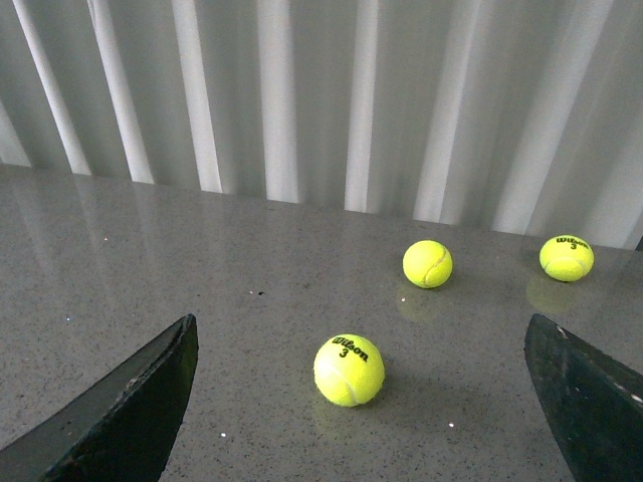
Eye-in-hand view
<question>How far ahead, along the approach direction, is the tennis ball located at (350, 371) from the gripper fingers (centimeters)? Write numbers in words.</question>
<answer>eighteen centimetres</answer>
